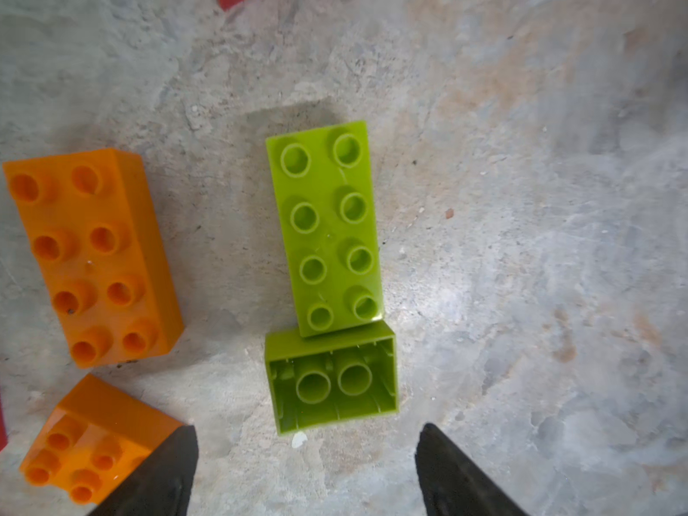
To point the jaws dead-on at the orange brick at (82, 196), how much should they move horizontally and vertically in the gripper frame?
The gripper should go 6.2 centimetres left and 6.9 centimetres up.
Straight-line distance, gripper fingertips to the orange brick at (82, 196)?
The gap is 9.4 centimetres.
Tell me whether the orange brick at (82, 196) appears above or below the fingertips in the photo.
The orange brick at (82, 196) appears above the fingertips in the photo.
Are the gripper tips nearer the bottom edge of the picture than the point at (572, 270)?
Yes.
